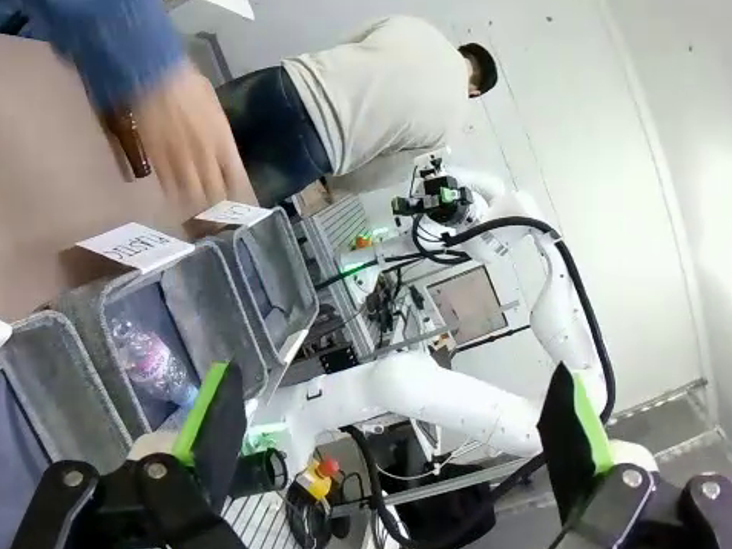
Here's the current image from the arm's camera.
How far off is pixel (462, 36) from whoever took this picture? Round it. Spell it out. Answer: two hundred fifty-six centimetres
How far off is pixel (140, 420) from whoever took this picture? Round it. Spell it out. Answer: forty-nine centimetres
How far off is pixel (23, 376) from whoever took this picture? Round it. Spell it out. Answer: forty-six centimetres
How far off is pixel (645, 3) from whoever took this picture? Round it. Spell it out. Answer: two hundred eight centimetres
How far off is pixel (313, 302) from whoever took this picture? Round it. Spell it out. Answer: one hundred eleven centimetres
How far off is pixel (605, 252) from whoever took this picture? Round it. Spell it out. Answer: two hundred seventy-four centimetres
What distance separates pixel (19, 147) from the camera? Round it. Spell it out. Answer: fifty-three centimetres
